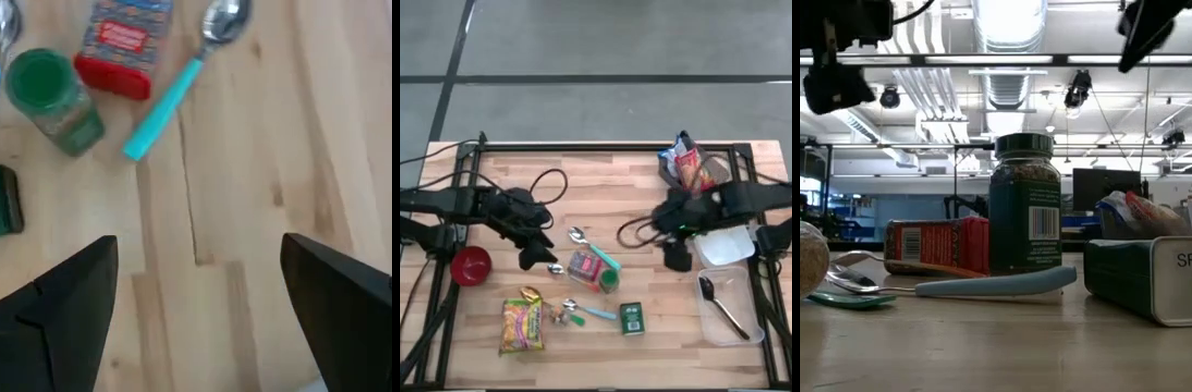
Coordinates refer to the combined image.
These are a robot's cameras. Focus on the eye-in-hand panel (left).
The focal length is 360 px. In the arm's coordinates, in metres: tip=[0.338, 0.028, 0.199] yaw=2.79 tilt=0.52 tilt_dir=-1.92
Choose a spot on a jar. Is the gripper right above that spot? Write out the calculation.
Jar: at (50, 98)
Spot straight below the gripper: (186, 252)
Offset right in the image ≈ -0.088 m
Offset up in the image ≈ 0.094 m
Image right, in the arm's axes = (cos(yaw), sin(yaw)) = (cos(2.79), sin(2.79)) = (-0.939, 0.344)
Image up, in the arm's axes = (-sin(yaw), cos(yaw)) = (-0.344, -0.939)
Move = offset right × image right + offset up × image up = -0.088 × (-0.939, 0.344) + 0.094 × (-0.344, -0.939) = (0.050, -0.119) m
Goal = tip + move = (0.338, 0.028) + (0.050, -0.119) = (0.388, -0.091) m
Length of the move = √(0.050² + (-0.119)²) = 0.129 m
Lined up (within 0.02 m)? 0.129 ≥ 0.02, so no
